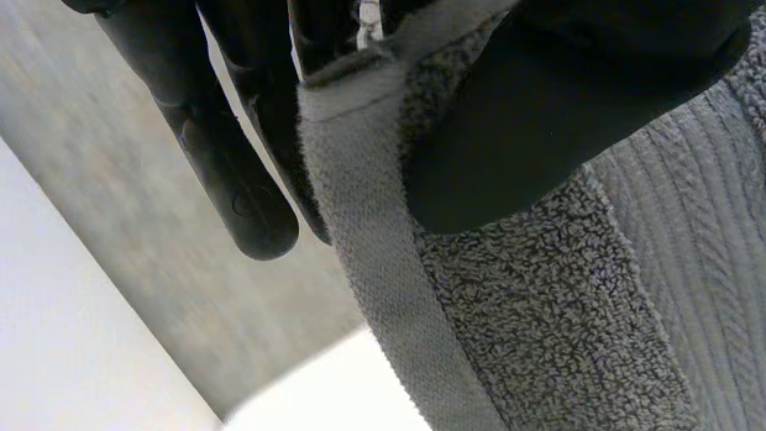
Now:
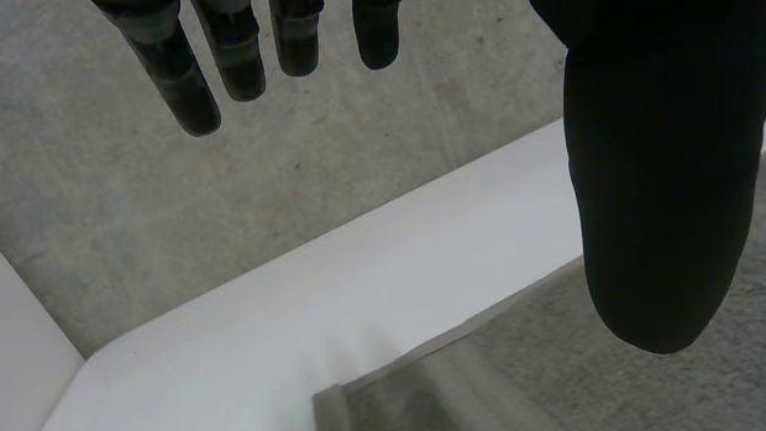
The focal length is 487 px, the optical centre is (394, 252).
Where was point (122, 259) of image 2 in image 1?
[246, 333]
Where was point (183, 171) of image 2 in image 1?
[291, 253]
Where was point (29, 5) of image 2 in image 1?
[169, 137]
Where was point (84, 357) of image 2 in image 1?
[220, 419]
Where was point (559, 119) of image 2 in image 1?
hidden
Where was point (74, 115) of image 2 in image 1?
[204, 218]
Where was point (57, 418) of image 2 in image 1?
out of view
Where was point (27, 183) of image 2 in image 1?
[171, 277]
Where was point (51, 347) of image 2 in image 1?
[198, 414]
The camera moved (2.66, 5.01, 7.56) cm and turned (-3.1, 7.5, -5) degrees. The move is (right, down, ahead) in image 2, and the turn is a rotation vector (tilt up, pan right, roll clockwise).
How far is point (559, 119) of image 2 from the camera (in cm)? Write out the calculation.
Same point in image 1: hidden, so can't triangulate
Estimated depth ≈ 74.4 cm
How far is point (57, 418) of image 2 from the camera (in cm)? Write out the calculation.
Same point in image 1: out of view, so can't triangulate
Estimated depth ≈ 48.6 cm
